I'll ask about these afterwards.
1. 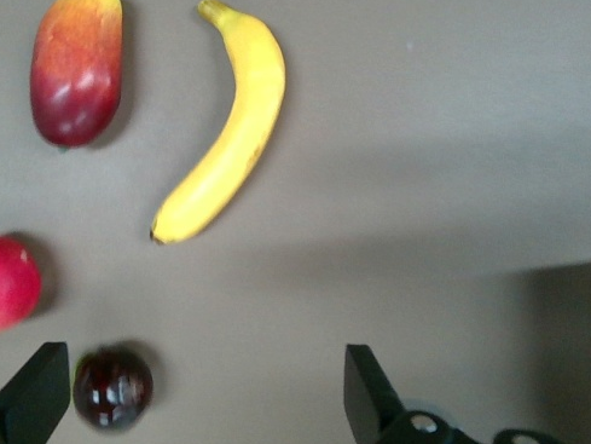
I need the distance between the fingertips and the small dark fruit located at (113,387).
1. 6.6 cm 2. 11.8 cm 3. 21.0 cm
3. 21.0 cm

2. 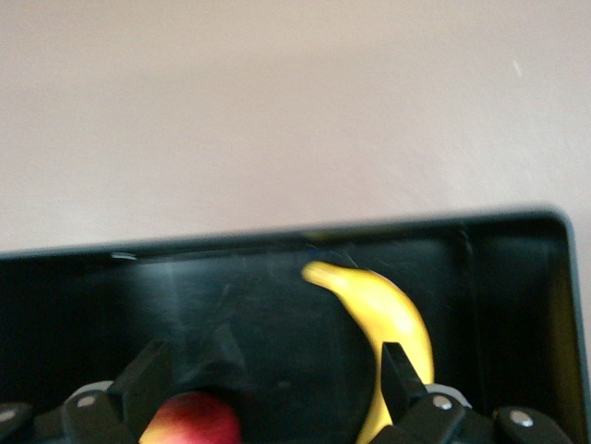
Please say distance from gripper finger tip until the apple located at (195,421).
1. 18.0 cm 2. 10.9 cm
2. 10.9 cm

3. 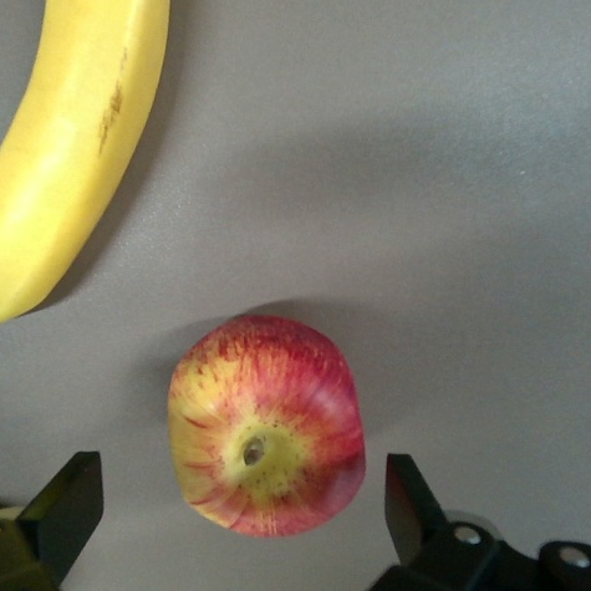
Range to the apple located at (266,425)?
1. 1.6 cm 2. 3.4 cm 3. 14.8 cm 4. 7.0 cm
3. 14.8 cm

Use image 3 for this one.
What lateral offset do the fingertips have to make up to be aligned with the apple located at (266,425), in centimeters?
right: 0.8 cm

